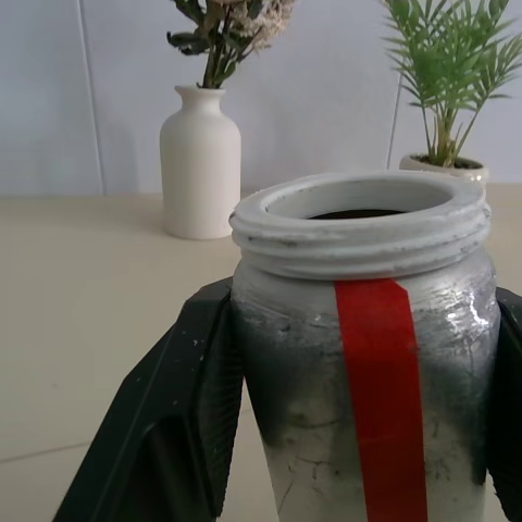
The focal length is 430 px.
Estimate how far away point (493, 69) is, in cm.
41.7
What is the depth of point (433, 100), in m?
0.495
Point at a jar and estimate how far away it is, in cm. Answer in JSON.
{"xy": [364, 327], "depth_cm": 6.1}
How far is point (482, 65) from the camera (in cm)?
41.9
